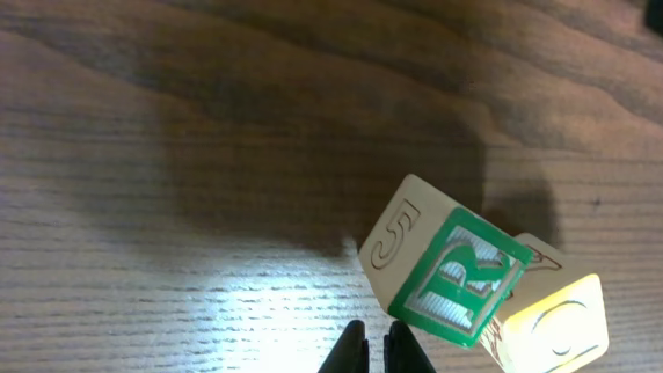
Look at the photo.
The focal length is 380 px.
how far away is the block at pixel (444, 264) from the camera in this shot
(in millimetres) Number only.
88
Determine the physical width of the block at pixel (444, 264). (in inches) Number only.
1.5
